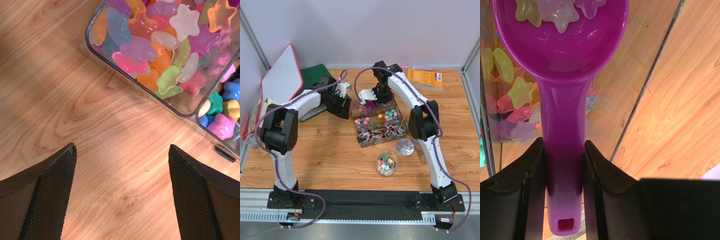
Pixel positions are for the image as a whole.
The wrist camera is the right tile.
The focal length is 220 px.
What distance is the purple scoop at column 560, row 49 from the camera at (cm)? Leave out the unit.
9.2

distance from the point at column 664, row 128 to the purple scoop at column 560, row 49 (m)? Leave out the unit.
0.179

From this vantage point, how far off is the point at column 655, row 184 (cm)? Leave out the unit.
3.7

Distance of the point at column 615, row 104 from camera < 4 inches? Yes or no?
no

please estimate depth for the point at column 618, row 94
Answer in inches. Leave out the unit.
7.6

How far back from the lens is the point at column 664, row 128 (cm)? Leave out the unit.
24.5

